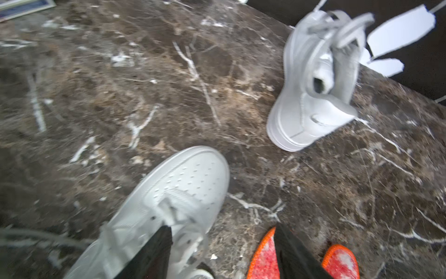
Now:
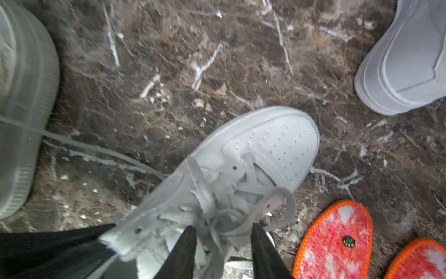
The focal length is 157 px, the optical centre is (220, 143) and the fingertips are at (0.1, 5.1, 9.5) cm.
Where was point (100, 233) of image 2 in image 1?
out of view
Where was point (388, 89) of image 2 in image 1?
[284, 135]
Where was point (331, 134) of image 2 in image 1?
[257, 172]
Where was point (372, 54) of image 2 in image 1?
[273, 109]
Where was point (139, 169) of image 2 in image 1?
[65, 243]
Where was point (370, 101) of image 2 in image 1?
[277, 143]
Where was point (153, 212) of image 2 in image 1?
out of view
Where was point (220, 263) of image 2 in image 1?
out of view
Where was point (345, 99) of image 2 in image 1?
[262, 142]
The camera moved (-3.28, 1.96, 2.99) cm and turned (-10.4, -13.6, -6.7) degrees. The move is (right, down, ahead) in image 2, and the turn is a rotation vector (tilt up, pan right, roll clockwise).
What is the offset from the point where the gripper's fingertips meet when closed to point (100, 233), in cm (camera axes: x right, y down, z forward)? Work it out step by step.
In image 1: out of view, so can't triangulate
Depth: about 11.2 cm
Right of the camera: about -8.7 cm
Down from the camera: about 6.0 cm
Offset = (right, down, depth) - fingertips = (-8.7, 6.0, 11.2) - (0.1, 5.1, 9.5) = (-8.8, 0.9, 1.7) cm
If I closed now, would that point be between the fingertips? no
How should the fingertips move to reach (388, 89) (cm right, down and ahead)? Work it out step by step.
In image 1: (284, 135)
Lens distortion: small
Without the rotation = (284, 135) rotated by (10.4, 13.6, 6.7) degrees = (338, 114)
Parallax in x = 338 - 388 = -50 px
Pixels from centre = 338 - 220 = 118 px
Depth = (focal length * move right - pixels from centre * move ahead) / parallax = (157 * (-3.28) - 118 * 2.99) / (-50) = (-514.96 - 352.82) / (-50) = -867.78 / (-50) = 17.4 cm
Right of the camera: about 18.7 cm
Down from the camera: about -5.7 cm
Offset = (right, down, depth) - fingertips = (18.7, -5.7, 17.4) - (0.1, 5.1, 9.5) = (18.6, -10.8, 7.9) cm
If I closed now, would that point be between the fingertips? no
